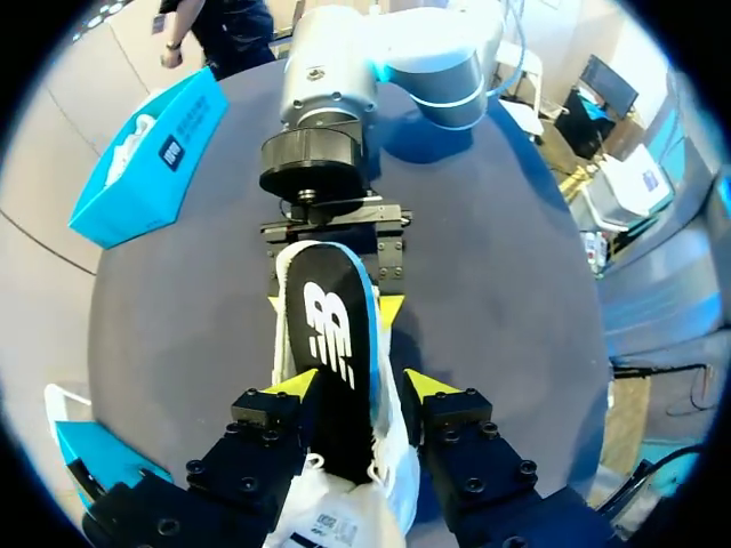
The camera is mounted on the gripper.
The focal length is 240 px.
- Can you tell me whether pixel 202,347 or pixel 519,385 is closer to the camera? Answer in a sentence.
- Pixel 519,385 is closest.
